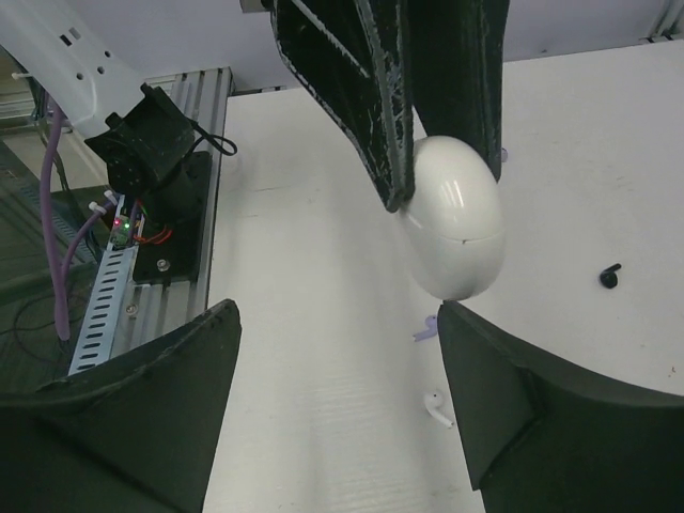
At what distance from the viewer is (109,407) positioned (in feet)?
0.215

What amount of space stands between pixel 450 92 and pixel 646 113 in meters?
0.570

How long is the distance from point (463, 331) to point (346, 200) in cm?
38.1

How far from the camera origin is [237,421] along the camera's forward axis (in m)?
0.354

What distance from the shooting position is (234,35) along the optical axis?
2.111 ft

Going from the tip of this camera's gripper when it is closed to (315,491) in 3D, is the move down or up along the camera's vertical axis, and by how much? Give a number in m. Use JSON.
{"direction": "down", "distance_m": 0.161}

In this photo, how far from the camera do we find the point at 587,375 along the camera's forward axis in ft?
0.273

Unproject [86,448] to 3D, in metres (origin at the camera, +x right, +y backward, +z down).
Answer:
(-0.037, -0.059, 0.027)

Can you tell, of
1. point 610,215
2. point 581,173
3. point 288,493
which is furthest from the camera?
point 581,173

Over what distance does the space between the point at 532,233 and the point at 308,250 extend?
0.241 metres

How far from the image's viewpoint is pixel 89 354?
0.405 metres

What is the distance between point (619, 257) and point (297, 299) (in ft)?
1.076

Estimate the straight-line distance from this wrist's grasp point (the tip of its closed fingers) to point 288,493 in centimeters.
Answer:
23.9

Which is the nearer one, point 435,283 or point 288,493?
point 435,283

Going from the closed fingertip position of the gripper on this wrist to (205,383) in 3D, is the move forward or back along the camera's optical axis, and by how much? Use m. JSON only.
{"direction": "back", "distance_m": 0.038}

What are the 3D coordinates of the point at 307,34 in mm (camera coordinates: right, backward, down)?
(-12, -141, -76)

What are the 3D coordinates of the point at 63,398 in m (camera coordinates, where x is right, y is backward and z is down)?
(-0.043, -0.063, 0.021)

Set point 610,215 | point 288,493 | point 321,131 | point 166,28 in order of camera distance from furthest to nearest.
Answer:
point 166,28 > point 321,131 > point 610,215 > point 288,493

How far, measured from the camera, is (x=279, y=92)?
63.0cm

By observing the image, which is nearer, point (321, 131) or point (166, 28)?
point (321, 131)

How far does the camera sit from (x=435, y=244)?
0.366 feet

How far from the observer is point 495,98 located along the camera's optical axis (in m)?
0.115

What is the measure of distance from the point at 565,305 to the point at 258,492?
31.7 centimetres

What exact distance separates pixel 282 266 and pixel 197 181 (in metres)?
0.174

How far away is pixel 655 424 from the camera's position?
0.159 ft

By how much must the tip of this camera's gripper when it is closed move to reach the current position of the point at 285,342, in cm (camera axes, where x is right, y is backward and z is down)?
(-5.3, -24.2, 6.1)
